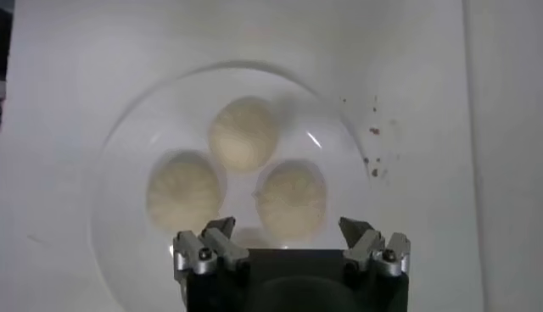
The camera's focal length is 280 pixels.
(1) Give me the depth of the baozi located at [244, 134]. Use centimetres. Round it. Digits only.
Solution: 34
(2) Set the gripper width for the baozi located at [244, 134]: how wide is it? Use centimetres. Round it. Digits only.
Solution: 8
